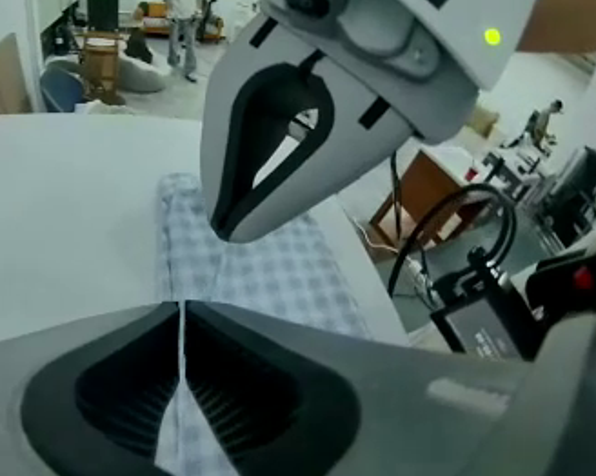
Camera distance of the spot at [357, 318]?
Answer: 28 cm
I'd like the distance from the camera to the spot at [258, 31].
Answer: 11 cm
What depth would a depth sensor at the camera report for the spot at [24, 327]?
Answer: 14 cm
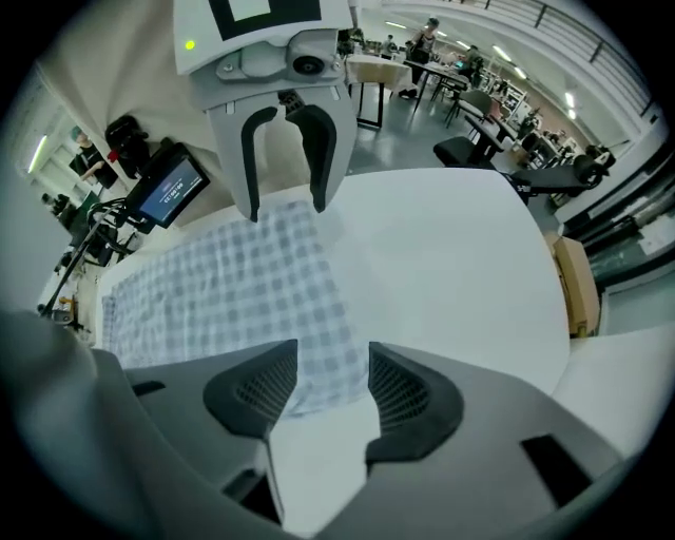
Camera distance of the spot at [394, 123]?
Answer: 160 cm
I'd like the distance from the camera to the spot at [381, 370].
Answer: 7 cm
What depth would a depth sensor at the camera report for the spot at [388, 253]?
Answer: 20 cm
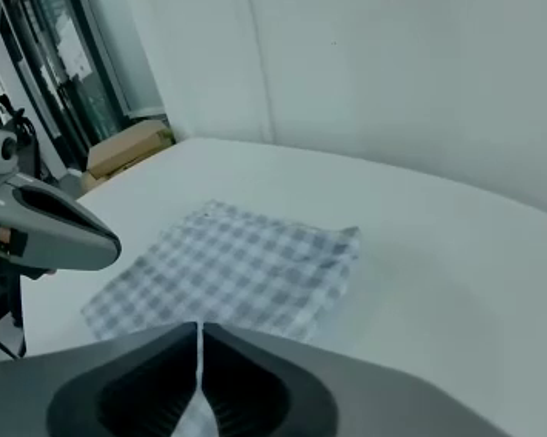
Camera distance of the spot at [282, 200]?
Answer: 37 cm
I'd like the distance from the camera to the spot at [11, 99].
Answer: 172 cm
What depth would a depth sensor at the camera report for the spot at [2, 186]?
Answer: 9 cm
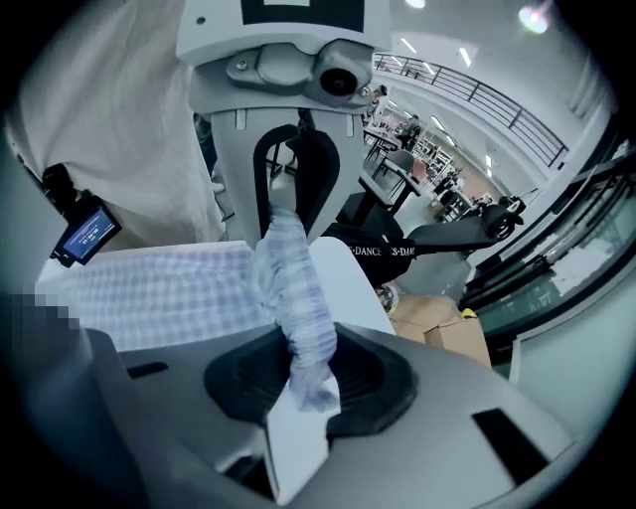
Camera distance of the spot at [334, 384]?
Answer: 17 cm
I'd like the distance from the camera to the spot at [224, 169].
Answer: 7 cm
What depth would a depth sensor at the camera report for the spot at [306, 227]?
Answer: 11 cm
